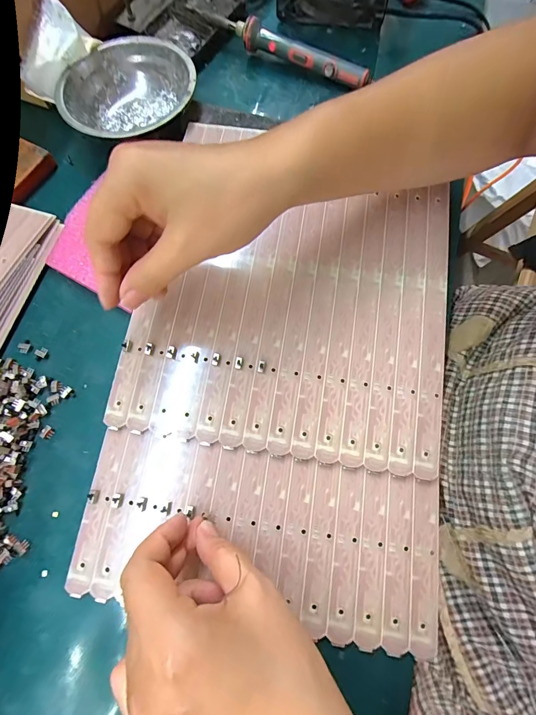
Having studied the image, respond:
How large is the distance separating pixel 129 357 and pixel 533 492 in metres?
0.32

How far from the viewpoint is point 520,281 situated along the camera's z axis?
22.13 inches

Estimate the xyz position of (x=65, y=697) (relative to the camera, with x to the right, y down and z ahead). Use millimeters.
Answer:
(-126, 211, 216)

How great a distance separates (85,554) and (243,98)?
0.45m

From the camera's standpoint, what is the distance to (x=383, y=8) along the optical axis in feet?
1.22

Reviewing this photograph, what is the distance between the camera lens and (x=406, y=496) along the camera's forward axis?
24.2cm

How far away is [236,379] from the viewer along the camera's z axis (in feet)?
0.85

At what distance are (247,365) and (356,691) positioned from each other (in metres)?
0.21

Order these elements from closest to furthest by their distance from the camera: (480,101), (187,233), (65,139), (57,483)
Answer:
1. (187,233)
2. (480,101)
3. (57,483)
4. (65,139)

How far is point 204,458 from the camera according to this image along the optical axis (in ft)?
0.82

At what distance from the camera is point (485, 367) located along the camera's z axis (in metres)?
0.34

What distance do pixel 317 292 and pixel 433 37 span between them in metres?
0.36

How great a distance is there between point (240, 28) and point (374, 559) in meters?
0.51

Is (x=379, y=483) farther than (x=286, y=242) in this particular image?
No

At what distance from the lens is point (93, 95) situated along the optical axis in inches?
13.98

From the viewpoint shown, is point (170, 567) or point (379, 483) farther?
point (379, 483)

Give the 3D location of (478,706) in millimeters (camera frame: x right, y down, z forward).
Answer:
(180, 298, 298)

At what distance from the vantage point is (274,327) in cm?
26.9

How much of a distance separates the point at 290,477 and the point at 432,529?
0.10 m

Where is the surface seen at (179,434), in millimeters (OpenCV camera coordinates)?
(-64, 55, 252)

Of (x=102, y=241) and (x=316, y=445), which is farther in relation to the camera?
(x=316, y=445)

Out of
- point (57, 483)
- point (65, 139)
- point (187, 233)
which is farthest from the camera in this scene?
point (65, 139)

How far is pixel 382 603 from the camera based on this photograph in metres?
0.22
